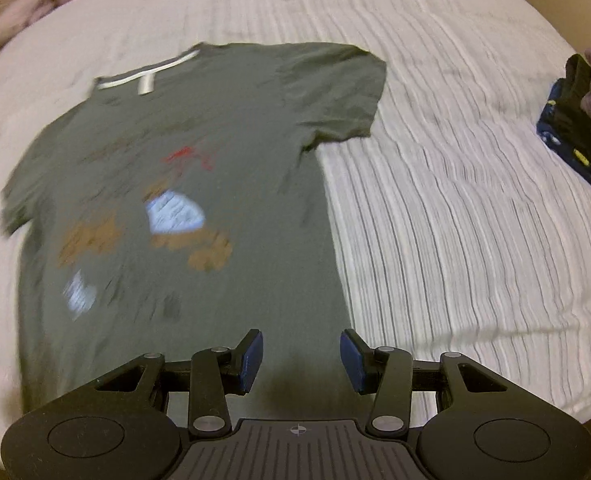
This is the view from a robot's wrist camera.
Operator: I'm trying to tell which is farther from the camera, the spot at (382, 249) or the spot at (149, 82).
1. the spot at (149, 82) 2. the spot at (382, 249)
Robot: 1.
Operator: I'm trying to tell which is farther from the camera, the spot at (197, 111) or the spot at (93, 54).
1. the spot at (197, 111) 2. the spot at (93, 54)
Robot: 2.
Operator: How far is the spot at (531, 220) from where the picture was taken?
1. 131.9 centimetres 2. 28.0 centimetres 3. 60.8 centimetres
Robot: 2.
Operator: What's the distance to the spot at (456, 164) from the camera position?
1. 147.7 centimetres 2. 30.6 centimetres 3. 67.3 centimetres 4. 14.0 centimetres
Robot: 2.
